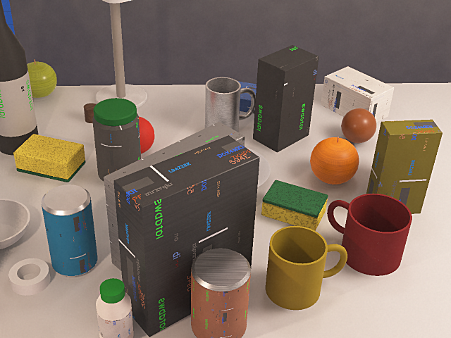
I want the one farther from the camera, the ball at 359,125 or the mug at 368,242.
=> The ball.
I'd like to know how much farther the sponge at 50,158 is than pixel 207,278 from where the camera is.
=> Approximately 315 mm.
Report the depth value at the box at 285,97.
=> Somewhere near 1124 mm.
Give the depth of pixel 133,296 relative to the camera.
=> Looks like 820 mm.
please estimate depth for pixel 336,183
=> Its depth is about 1089 mm.
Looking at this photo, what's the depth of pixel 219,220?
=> About 798 mm.
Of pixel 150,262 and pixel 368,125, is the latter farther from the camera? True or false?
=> true
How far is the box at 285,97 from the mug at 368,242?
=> approx 336 mm
